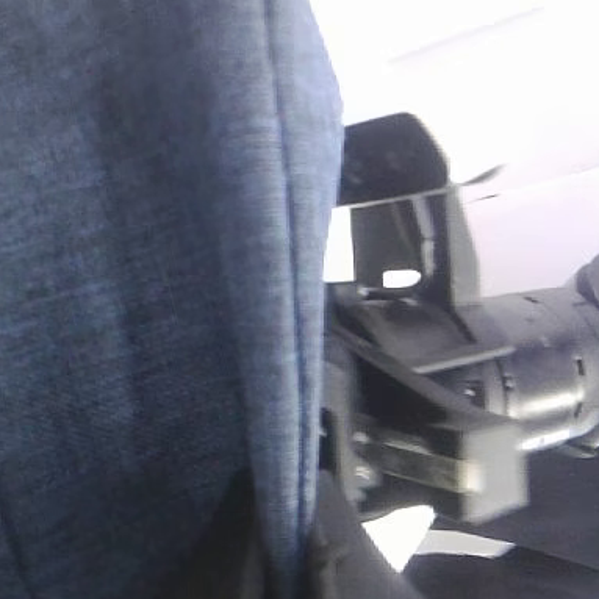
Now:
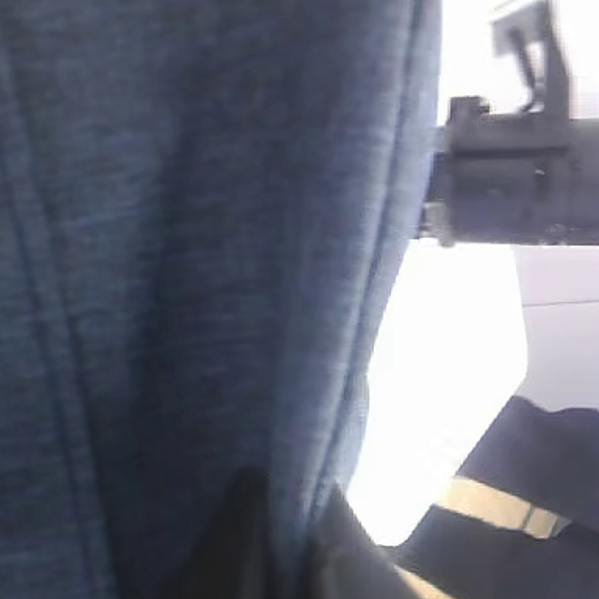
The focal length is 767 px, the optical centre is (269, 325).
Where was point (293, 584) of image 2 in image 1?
on the gripper
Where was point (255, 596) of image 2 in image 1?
on the gripper
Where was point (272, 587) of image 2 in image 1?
on the gripper
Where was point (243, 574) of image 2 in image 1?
on the gripper
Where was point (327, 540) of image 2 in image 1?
on the gripper
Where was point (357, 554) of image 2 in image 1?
on the gripper
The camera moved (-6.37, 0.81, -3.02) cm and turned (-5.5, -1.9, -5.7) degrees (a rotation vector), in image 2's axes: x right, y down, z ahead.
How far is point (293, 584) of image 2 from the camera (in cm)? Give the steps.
Match in image 1: it moves with the camera, so can't triangulate
Estimated depth ≈ 9.4 cm
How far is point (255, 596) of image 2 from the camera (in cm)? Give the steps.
Match in image 1: it moves with the camera, so can't triangulate
Estimated depth ≈ 8.4 cm
